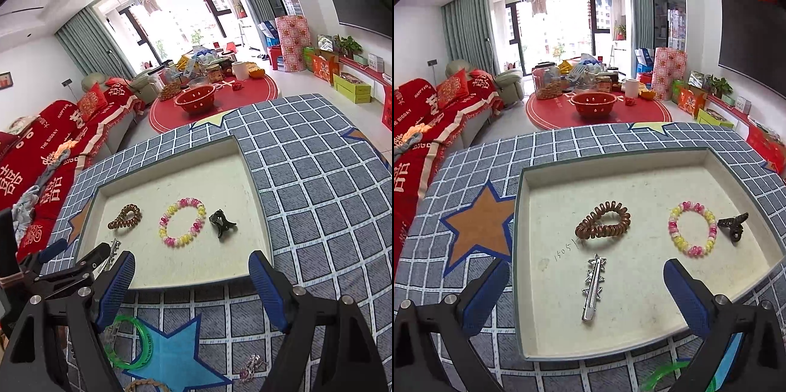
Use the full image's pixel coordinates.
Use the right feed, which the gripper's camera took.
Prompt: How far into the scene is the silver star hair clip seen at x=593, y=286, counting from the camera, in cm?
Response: 14.7 cm

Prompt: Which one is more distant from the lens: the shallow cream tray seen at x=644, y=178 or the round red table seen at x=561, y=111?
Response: The round red table

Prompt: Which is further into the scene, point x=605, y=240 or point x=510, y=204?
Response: Point x=510, y=204

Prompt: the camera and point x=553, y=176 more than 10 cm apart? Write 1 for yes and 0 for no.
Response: 1

